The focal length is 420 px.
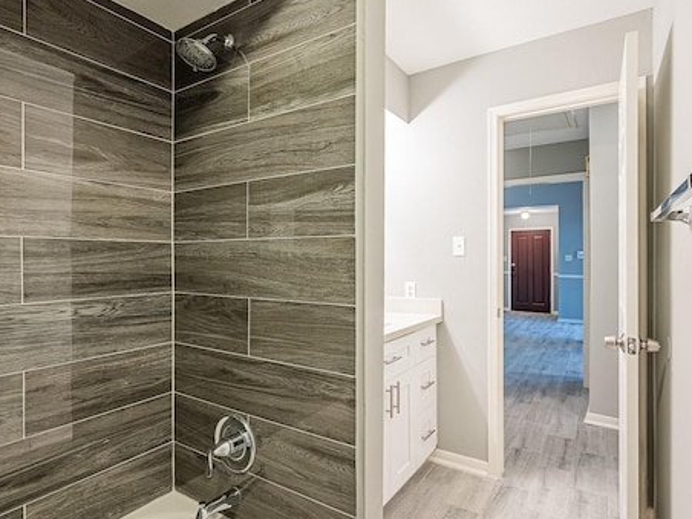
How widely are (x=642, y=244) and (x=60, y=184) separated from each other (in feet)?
7.59

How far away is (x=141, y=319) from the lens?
1453mm

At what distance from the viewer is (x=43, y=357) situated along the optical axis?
1.19 metres

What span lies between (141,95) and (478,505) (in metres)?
2.46

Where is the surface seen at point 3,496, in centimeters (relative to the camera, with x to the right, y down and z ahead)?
(-92, 64, 112)

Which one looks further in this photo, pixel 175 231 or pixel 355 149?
pixel 175 231

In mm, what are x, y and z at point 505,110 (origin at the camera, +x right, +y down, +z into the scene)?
(949, -883, 2480)

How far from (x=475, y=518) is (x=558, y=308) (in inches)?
287

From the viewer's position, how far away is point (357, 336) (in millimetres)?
1146

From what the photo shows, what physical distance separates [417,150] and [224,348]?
1.93 m

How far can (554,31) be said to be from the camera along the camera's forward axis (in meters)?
2.32

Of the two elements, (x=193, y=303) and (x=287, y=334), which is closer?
(x=287, y=334)

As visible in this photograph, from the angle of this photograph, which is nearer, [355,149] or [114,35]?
[355,149]

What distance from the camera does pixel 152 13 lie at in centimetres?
144

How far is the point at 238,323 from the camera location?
1375 mm

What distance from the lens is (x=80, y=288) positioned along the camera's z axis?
129 centimetres

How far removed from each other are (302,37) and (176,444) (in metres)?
1.47

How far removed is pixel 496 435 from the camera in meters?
2.50

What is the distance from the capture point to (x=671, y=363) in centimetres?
153

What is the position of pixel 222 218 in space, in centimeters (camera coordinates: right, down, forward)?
(-42, -14, 142)

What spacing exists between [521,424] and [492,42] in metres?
2.74
